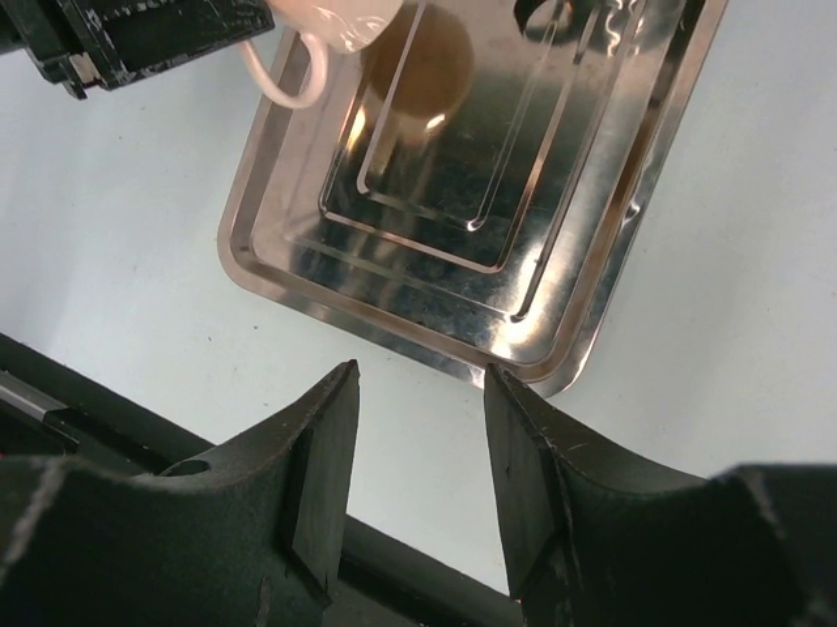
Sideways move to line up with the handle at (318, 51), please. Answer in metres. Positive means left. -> 0.06
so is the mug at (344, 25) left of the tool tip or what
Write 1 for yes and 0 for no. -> 1
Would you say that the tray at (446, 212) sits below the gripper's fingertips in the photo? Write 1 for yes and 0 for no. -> 0
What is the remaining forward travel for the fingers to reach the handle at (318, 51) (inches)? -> 8
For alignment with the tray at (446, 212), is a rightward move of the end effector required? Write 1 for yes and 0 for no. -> 1
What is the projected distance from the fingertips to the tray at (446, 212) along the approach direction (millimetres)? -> 168
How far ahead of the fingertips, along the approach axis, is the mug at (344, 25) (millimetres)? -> 202
